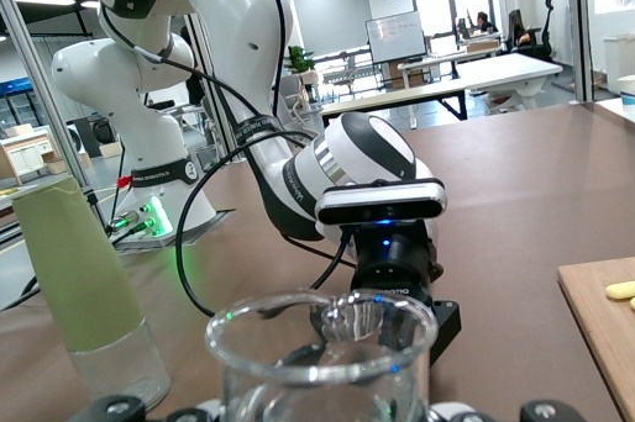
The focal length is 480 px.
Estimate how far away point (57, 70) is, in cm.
80.7
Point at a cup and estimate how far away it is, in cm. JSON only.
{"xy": [325, 374], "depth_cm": 10.7}
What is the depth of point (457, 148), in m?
1.21
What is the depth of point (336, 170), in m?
0.41
